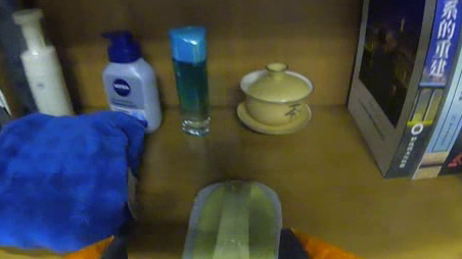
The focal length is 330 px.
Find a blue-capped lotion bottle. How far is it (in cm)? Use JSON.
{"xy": [131, 81], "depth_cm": 36.7}
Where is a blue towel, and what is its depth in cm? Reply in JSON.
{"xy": [48, 180], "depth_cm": 22.7}
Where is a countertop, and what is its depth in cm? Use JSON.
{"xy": [357, 188], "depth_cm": 26.6}
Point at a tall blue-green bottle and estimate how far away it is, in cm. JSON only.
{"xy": [191, 79], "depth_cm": 34.4}
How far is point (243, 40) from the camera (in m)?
0.394
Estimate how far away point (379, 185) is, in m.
0.265
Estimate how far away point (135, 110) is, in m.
0.379
